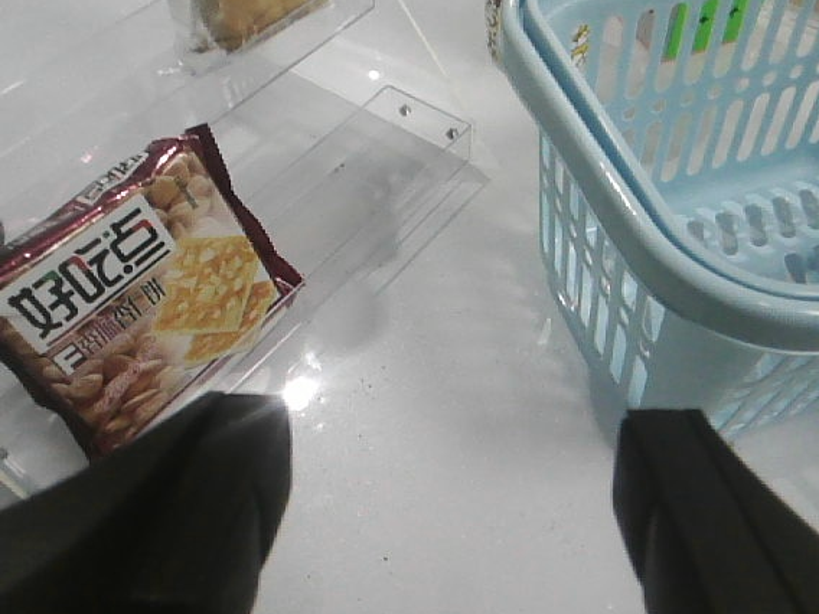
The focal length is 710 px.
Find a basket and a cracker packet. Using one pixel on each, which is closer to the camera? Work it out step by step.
Basket: at (728, 117), depth: about 45.3 cm
Cracker packet: at (152, 278), depth: about 35.3 cm
Compare the depths: 35.3 < 45.3
Closer: cracker packet
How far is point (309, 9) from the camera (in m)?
0.443
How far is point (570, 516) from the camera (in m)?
0.367
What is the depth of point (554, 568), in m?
0.352
